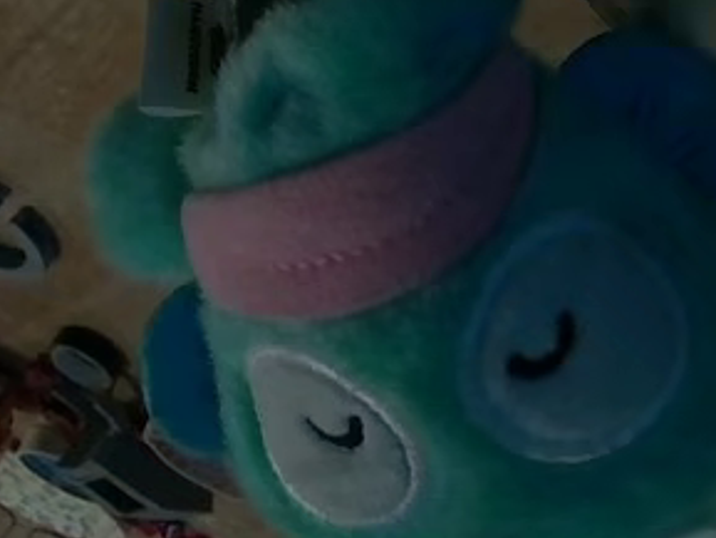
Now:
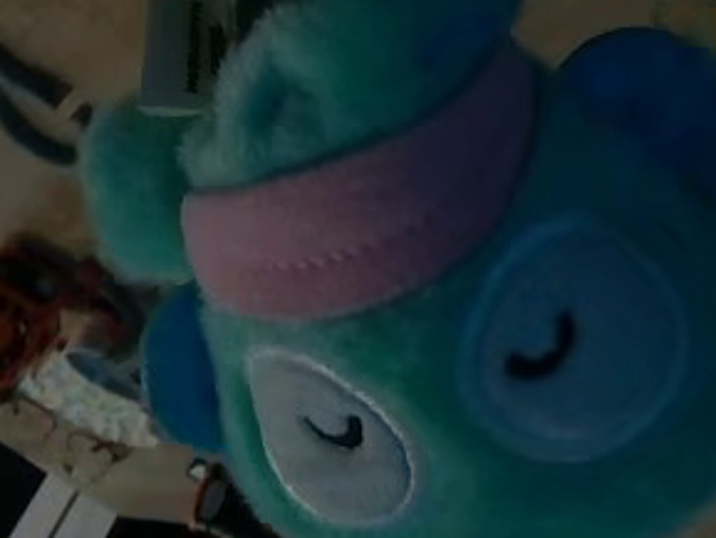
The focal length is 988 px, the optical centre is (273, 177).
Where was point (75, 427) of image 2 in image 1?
[35, 525]
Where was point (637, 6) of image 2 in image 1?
hidden
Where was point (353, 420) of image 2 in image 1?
on the gripper
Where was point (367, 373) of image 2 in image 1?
on the gripper
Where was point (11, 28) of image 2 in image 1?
out of view
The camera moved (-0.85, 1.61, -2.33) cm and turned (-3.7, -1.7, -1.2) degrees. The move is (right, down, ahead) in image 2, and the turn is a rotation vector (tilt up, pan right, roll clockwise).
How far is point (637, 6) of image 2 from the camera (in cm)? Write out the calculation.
Same point in image 1: hidden, so can't triangulate
Estimated depth ≈ 27.5 cm
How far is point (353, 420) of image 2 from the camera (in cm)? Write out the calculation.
Same point in image 1: it moves with the camera, so can't triangulate
Estimated depth ≈ 8.2 cm
